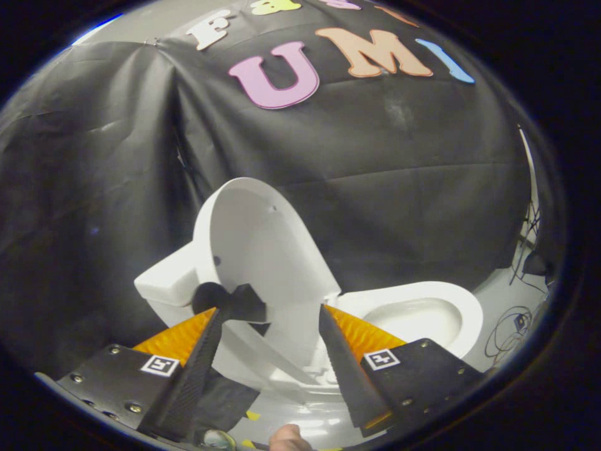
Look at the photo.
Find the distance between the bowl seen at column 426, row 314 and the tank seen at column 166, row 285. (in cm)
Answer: 55.3cm.
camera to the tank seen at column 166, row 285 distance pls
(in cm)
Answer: 18.0cm.
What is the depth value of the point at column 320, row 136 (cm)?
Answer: 63.9cm.
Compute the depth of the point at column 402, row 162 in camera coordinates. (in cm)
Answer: 61.0cm.
